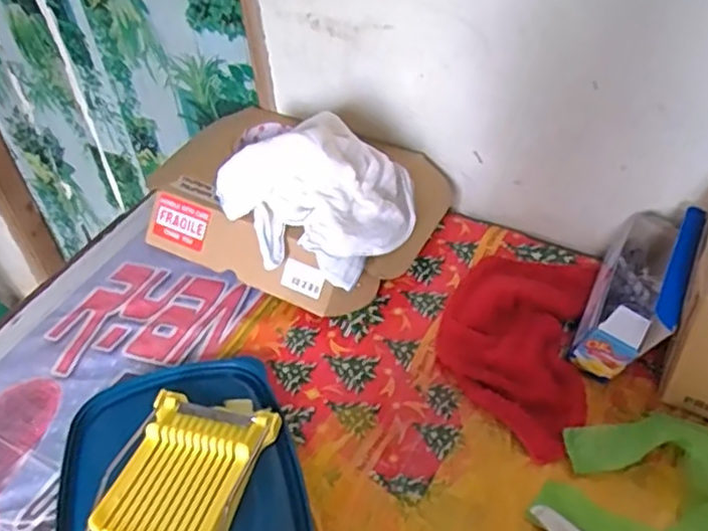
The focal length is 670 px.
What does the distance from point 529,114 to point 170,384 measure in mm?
485

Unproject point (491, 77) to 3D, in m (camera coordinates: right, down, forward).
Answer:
(0.151, -0.207, 0.750)

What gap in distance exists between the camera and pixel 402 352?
2.370 ft

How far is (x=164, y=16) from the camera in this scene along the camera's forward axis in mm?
1040

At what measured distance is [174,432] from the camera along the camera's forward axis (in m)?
0.639

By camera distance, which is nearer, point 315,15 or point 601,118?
point 601,118

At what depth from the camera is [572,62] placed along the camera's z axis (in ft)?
2.257

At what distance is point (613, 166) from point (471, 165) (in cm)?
16.5

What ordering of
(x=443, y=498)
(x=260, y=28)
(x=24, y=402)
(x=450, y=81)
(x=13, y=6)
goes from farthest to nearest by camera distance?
(x=13, y=6) > (x=260, y=28) > (x=450, y=81) > (x=24, y=402) > (x=443, y=498)

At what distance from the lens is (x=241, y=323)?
2.516 feet

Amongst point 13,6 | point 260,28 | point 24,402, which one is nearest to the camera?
point 24,402

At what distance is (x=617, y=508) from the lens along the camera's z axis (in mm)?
591

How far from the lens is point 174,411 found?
65.7 centimetres

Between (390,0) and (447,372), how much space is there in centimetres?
41.1

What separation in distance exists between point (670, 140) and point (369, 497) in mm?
459

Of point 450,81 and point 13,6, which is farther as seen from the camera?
point 13,6

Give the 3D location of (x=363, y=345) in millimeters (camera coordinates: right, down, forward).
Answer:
(10, 87, 735)

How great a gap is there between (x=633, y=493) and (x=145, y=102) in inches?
39.59

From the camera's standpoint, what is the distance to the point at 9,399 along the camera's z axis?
691 mm

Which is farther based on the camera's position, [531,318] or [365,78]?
[365,78]

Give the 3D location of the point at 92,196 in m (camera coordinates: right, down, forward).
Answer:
(-0.594, -0.156, 1.503)

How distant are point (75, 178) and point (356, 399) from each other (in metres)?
1.079

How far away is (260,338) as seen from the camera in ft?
2.453
